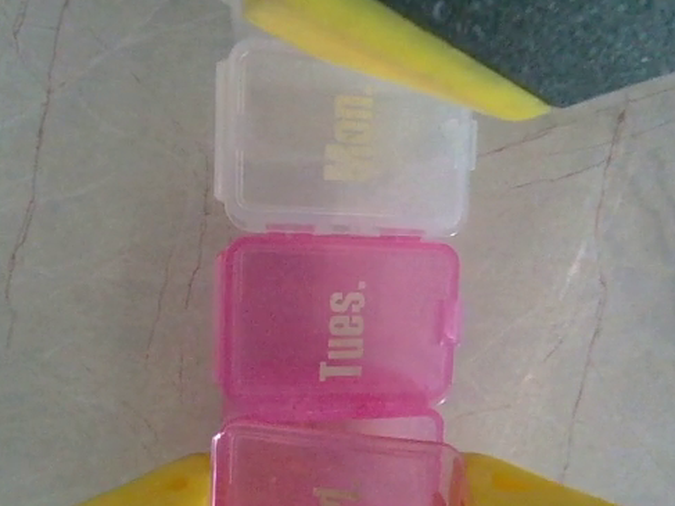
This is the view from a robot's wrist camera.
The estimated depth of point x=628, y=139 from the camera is 11.9 centimetres.
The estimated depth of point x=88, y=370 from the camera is 10.3 centimetres.
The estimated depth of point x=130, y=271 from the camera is 10.3 centimetres.
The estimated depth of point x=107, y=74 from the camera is 9.9 centimetres.
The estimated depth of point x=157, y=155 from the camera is 10.2 centimetres.
